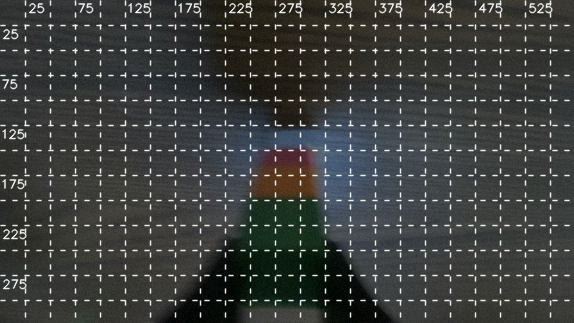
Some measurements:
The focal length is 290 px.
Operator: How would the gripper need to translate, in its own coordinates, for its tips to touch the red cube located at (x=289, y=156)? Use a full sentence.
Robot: The three-part move needed to put the fingertips on the red cube located at (x=289, y=156) is 0.0 cm right, 1.3 cm up and 4.9 cm forward.
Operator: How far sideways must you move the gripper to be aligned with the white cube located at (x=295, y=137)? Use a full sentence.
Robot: The sideways correction needed to align the end effector with the white cube located at (x=295, y=137) is 0.4 cm right.
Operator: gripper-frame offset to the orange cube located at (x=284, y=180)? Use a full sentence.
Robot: Your fingertips get to the orange cube located at (x=284, y=180) if you move the hand 0.1 cm left, 1.3 cm up and 2.6 cm forward.
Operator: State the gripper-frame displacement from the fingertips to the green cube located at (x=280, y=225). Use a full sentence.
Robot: To touch the green cube located at (x=280, y=225), the robot must shift its gripper 0.2 cm left, 1.3 cm up and 0.0 cm back.
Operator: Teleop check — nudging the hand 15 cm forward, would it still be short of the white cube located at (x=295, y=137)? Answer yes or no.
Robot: No.
